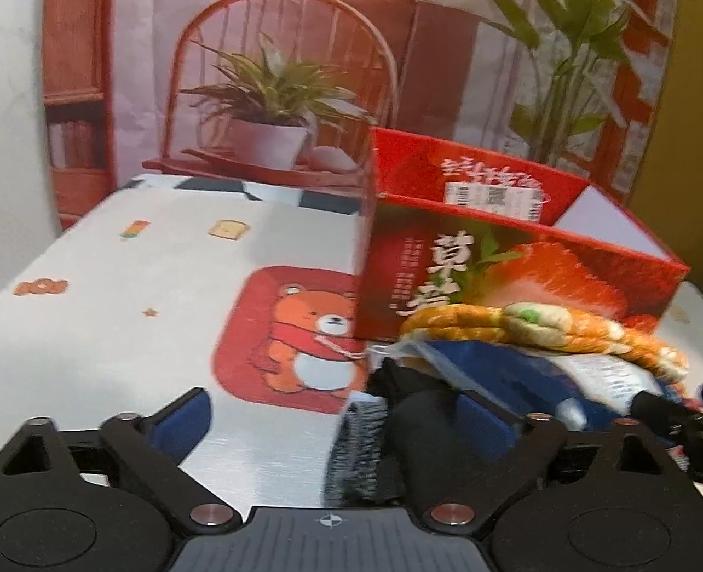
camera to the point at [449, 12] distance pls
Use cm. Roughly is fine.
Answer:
55 centimeters
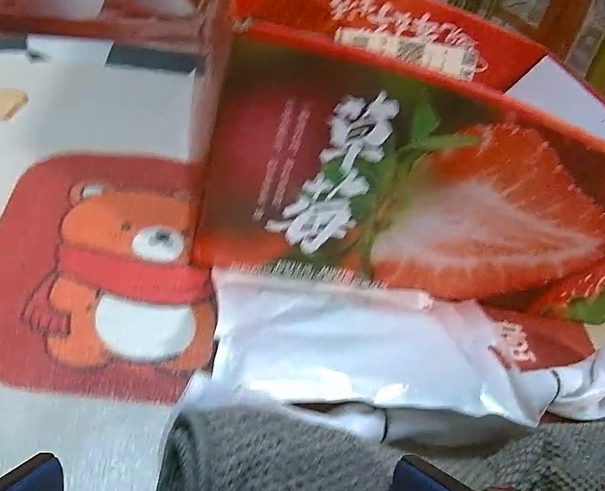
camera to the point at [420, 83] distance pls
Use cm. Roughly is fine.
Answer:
21 centimeters
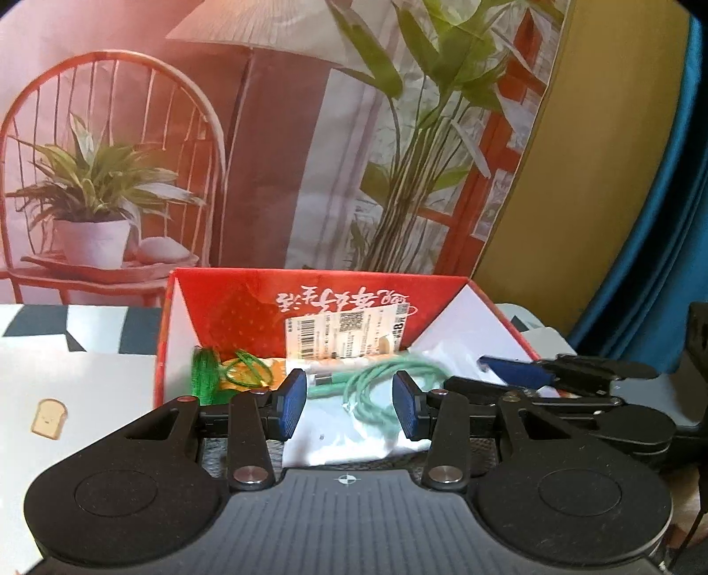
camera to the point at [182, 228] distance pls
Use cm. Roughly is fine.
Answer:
45 centimeters
